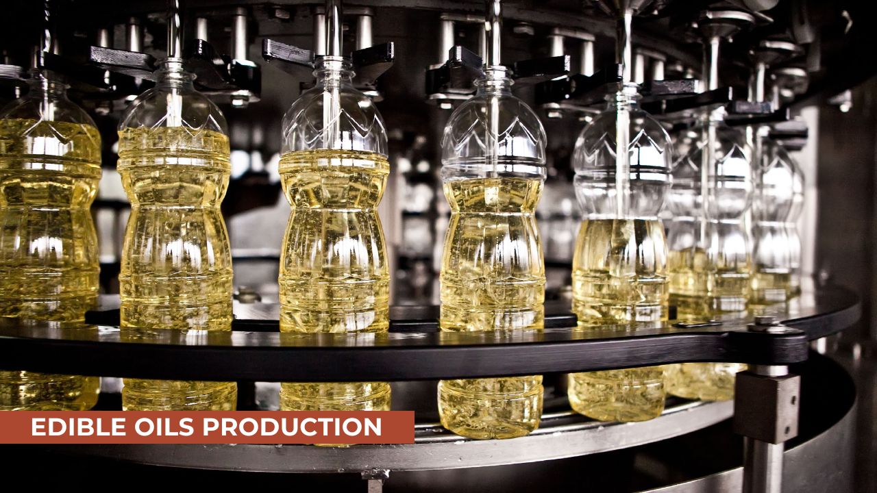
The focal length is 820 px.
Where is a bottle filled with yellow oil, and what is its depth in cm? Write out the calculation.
Position in the image: (491, 252)
Edge pixels: (491, 436), (494, 65)
Span in the image = sqrt((494 - 491)^2 + (436 - 65)^2) = 371 px
True span ≈ 27.0 cm
Depth = focal length * true span / span in the image = 820 * 27.0 / 371 = 59.7 cm
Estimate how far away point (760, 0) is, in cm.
69.3
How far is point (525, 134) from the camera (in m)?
0.611
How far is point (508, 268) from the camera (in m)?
0.588
